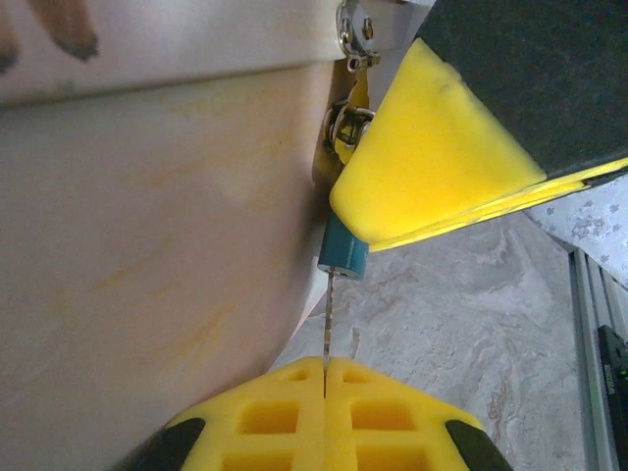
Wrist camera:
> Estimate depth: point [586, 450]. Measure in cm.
Point [586, 450] sits about 29.9 centimeters away.
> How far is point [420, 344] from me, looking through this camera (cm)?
Somewhere near 27.8 centimeters.
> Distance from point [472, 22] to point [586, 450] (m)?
About 0.359 meters apart.
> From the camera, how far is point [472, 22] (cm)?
Close to 7.1 centimeters.
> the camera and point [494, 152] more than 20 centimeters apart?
No
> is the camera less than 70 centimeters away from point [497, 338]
Yes
